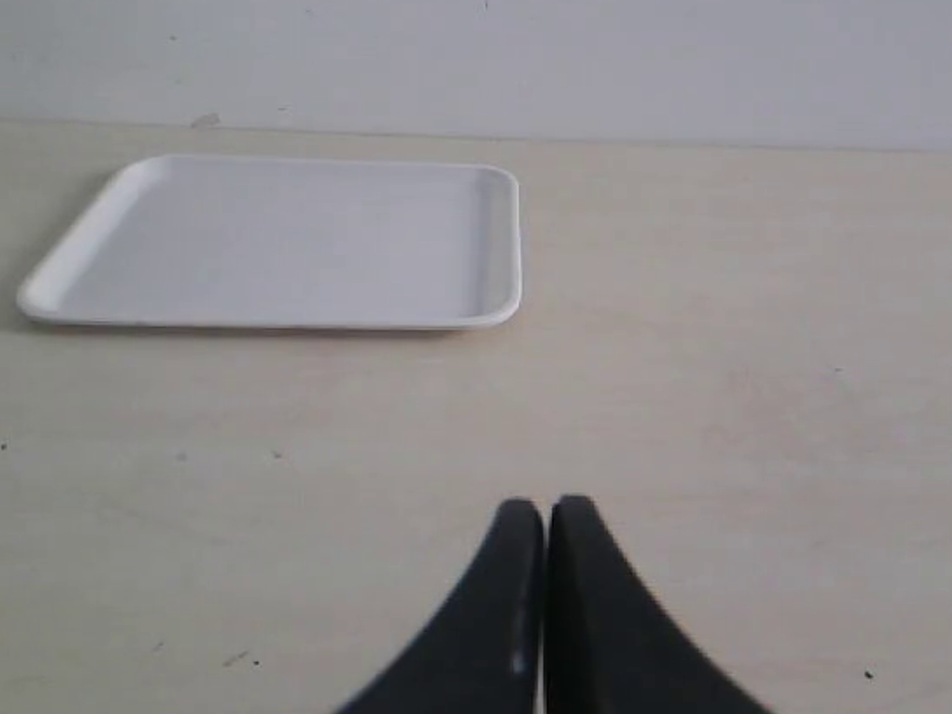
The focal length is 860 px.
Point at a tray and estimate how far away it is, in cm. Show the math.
Position in the image: (194, 240)
Edge pixels: (63, 238), (518, 247)
Apparent size = √((518 − 63)² + (247 − 238)²) = 455 px
Actual size ≈ 26.0 cm
Depth = focal length × actual size / apparent size = 860 × 26.0 / 455 = 49.1 cm
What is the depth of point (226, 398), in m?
0.41
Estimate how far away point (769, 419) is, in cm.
41.4
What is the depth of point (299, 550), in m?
0.34
